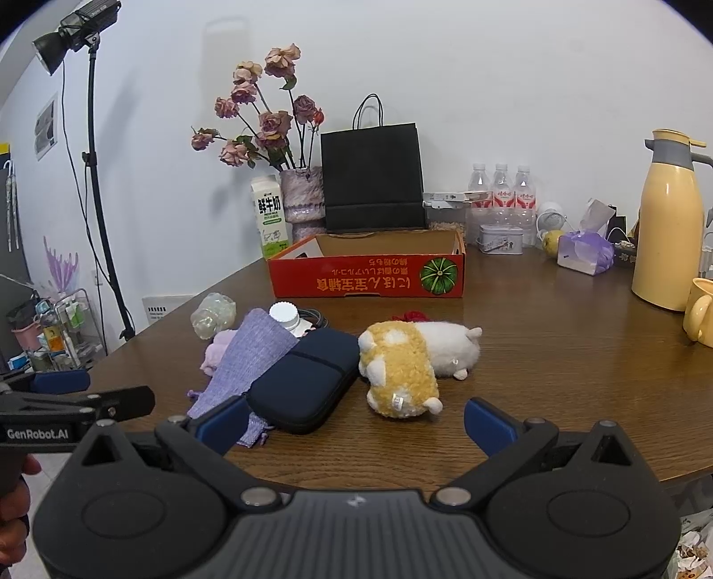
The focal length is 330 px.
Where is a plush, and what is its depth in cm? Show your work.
Position in the image: (395, 362)
Endpoints: (366, 378), (430, 362)
Span in the image = √((430 - 366)² + (378 - 362)²) = 66 px
True span ≈ 5.5 cm
Distance = focal length × true span / span in the image = 330 × 5.5 / 66 = 27.5 cm
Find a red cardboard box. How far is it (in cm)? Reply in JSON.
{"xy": [399, 264], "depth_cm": 50.3}
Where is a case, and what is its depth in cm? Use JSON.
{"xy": [301, 390], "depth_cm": 27.6}
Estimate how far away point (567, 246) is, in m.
0.598
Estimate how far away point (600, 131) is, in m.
0.629
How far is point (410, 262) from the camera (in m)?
0.497
